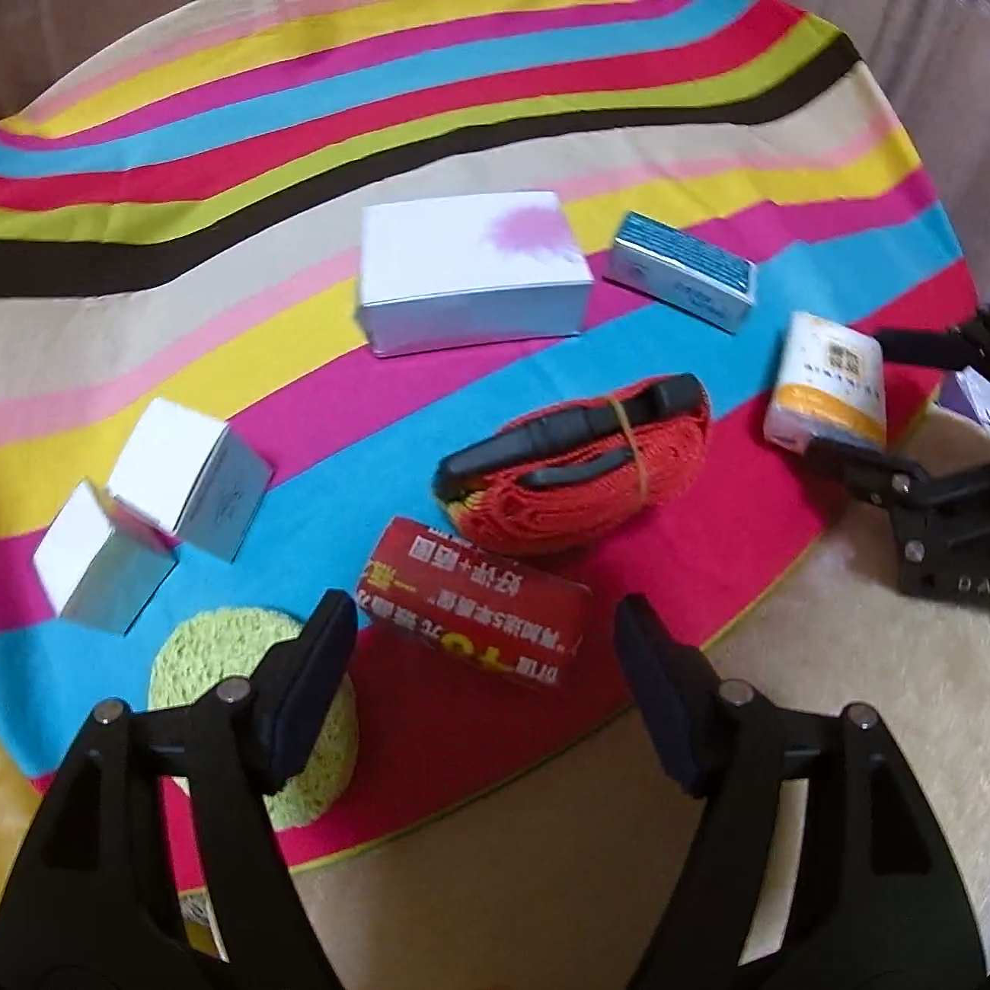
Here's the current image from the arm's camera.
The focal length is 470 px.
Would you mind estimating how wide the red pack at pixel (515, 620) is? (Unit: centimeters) 2.6 centimeters
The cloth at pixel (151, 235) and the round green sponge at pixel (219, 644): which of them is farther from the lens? the cloth
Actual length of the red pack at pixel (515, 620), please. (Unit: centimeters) 5.6 centimeters
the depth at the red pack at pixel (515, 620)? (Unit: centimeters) 10.9 centimeters
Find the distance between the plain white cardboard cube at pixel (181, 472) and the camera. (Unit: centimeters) 12.4 centimeters
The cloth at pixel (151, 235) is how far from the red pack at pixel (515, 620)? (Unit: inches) 12.5 inches
